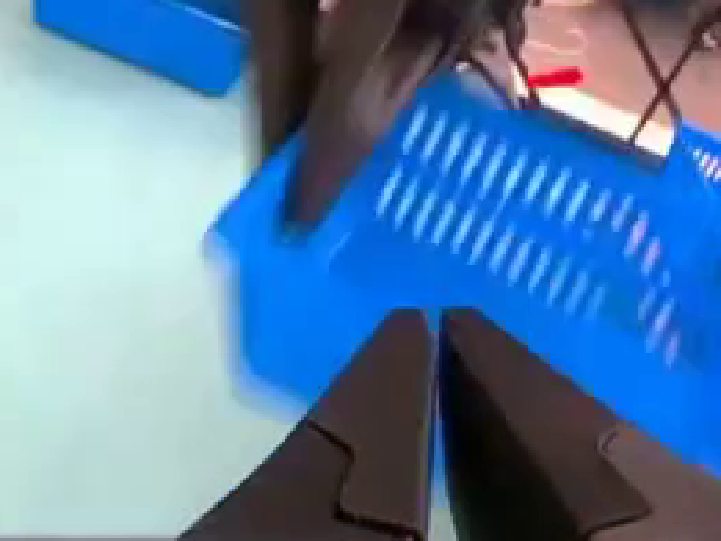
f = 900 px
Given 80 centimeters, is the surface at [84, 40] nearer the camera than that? Yes.
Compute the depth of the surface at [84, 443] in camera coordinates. 33.7 centimeters.
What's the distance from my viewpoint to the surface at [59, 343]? 36.8 centimeters.
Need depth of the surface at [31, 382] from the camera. 34.8 centimeters.
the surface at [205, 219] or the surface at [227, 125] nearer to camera The surface at [205, 219].
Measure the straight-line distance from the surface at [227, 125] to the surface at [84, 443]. 25.9 centimeters.
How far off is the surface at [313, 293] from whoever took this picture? 21.5 centimeters.
